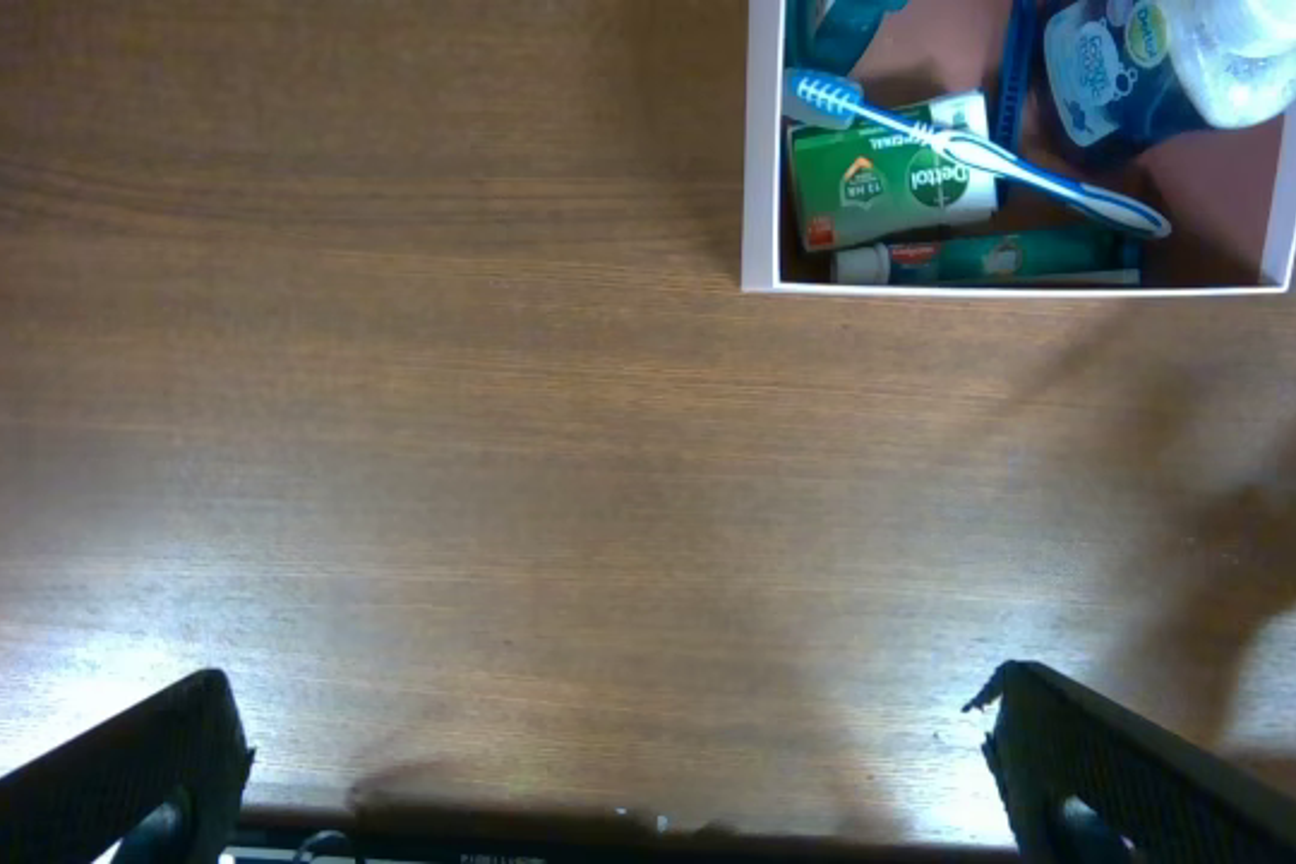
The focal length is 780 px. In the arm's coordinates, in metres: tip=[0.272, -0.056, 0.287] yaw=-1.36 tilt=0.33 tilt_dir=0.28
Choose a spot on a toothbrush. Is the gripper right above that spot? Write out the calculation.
Toothbrush: pixel (824, 104)
Spot straight below the gripper: (637, 423)
Offset right in the image ≈ 0.078 m
Offset up in the image ≈ 0.142 m
Image right, in the arm's axes = (cos(yaw), sin(yaw)) = (cos(-1.36), sin(-1.36)) = (0.209, -0.978)
Image up, in the arm's axes = (-sin(yaw), cos(yaw)) = (0.978, 0.209)
Move = offset right × image right + offset up × image up = 0.078 × (0.209, -0.978) + 0.142 × (0.978, 0.209) = (0.155, -0.047) m
Goal = tip + move = (0.272, -0.056) + (0.155, -0.047) = (0.427, -0.103) m
Distance to move = √(0.155² + (-0.047)²) = 0.162 m
Lined up (within 0.02 m)? 0.162 ≥ 0.02, so no
